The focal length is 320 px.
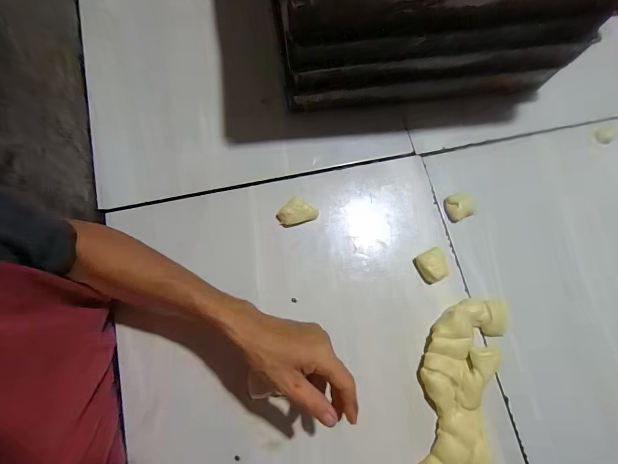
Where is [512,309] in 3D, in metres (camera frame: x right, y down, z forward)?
(0.434, 0.164, 0.678)

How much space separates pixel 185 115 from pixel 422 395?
0.558m

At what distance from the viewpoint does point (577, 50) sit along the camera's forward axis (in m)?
0.474

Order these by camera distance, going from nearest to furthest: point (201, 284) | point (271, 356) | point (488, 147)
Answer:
1. point (271, 356)
2. point (201, 284)
3. point (488, 147)

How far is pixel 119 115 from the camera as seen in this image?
1.759 feet

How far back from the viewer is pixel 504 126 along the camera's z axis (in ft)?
1.845

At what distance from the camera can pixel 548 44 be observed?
1.506 ft

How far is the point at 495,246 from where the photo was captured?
678 mm

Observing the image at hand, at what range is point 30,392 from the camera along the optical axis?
0.276 meters

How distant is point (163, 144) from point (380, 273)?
1.469ft

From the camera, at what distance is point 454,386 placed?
428 millimetres

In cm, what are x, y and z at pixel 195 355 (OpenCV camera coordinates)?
(-15.6, 16.9, 44.0)

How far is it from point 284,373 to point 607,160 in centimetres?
65.3

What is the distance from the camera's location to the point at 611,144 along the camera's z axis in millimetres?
549

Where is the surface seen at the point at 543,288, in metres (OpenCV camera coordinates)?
(0.480, 0.115, 0.654)

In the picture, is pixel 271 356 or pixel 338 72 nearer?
pixel 271 356

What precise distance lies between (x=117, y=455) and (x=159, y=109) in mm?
484

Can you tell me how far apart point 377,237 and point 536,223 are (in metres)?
0.386

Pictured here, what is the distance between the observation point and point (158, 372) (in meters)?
0.422

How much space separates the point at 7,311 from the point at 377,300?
0.400m

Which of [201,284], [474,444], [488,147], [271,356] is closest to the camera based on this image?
[271,356]

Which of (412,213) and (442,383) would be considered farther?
(412,213)

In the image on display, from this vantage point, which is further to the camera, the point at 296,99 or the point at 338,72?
the point at 296,99
